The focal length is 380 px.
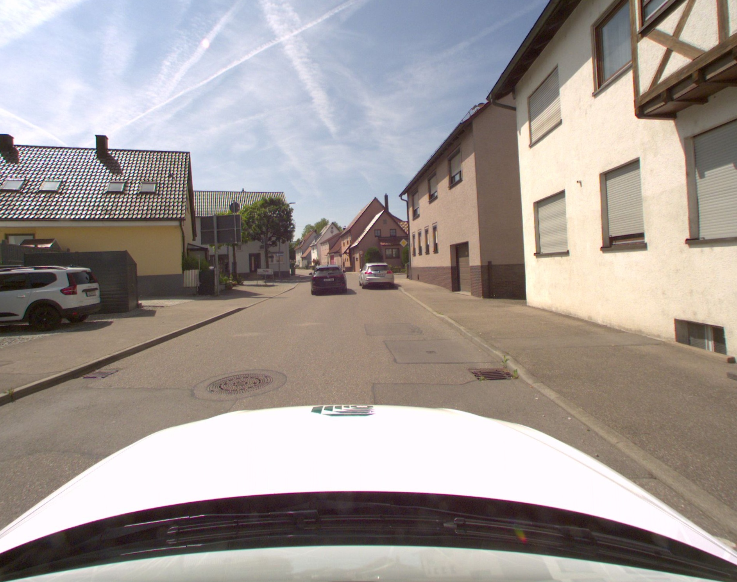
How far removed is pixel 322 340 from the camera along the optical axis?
750 centimetres

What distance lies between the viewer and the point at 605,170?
722 centimetres

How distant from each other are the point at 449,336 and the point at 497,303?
5027 millimetres

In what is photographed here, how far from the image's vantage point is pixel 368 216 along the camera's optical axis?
182 feet

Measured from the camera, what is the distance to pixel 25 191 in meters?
16.6

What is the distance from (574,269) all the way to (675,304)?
9.25 ft

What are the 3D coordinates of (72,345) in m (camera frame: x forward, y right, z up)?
(7.46, -6.16, -1.12)

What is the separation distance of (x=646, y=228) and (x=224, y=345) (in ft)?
25.0

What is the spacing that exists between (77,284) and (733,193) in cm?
1305

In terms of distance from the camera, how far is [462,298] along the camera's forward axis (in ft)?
47.0

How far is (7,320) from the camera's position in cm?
897

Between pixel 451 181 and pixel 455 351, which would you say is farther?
pixel 451 181

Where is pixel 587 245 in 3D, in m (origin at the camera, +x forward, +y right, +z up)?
(8.01, 4.37, 0.93)

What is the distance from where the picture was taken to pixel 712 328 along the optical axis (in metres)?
5.50

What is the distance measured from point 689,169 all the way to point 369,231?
45.7 meters

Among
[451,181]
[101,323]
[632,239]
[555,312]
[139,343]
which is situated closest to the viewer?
[632,239]

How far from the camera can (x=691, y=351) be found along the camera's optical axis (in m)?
5.57

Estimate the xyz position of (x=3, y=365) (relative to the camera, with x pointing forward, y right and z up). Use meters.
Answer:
(5.92, -6.09, -1.24)

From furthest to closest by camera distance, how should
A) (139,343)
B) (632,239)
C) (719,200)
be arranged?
(139,343)
(632,239)
(719,200)

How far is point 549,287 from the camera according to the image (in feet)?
32.7

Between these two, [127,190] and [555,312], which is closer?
[555,312]

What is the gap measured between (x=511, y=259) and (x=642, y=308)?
26.4 feet

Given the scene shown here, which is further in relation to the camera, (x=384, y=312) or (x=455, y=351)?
(x=384, y=312)
